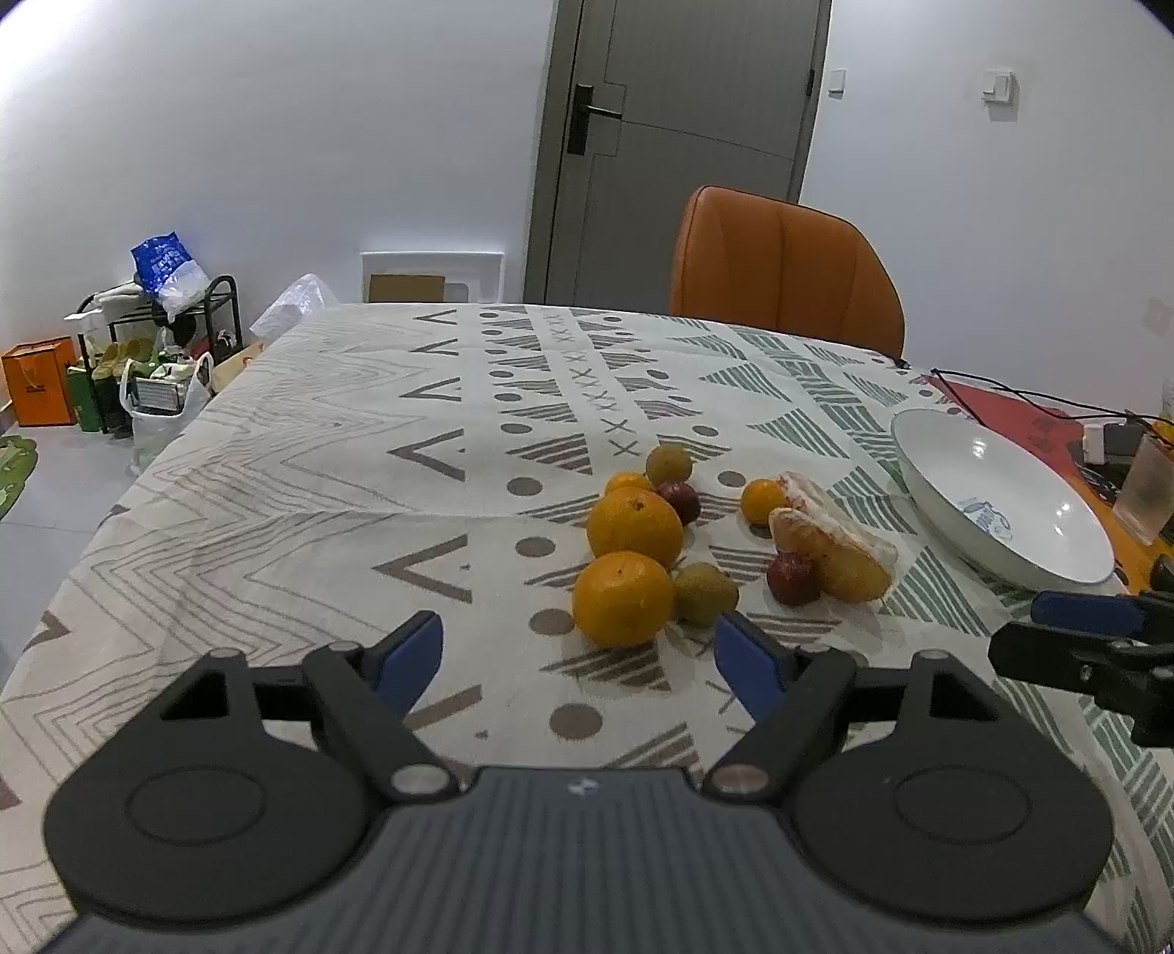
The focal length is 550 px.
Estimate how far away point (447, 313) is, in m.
0.507
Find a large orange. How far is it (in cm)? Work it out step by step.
Position in the image: (629, 518)
Opposite edges: (588, 518), (682, 531)
Apparent size = √((682 − 588)² + (531 − 518)²) = 95 px
Real size ≈ 4.2 cm
Distance from the camera = focal length × real size / apparent size = 550 × 4.2 / 95 = 24.3 cm
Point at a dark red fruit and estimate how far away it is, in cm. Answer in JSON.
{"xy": [792, 577], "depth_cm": 23.6}
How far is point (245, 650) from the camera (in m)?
0.177
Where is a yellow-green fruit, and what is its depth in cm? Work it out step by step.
Position in the image: (703, 591)
Opposite edges: (706, 563), (706, 625)
Apparent size = 625 − 563 = 62 px
Real size ≈ 2.6 cm
Distance from the camera = focal length × real size / apparent size = 550 × 2.6 / 62 = 23.1 cm
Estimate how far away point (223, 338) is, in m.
1.502
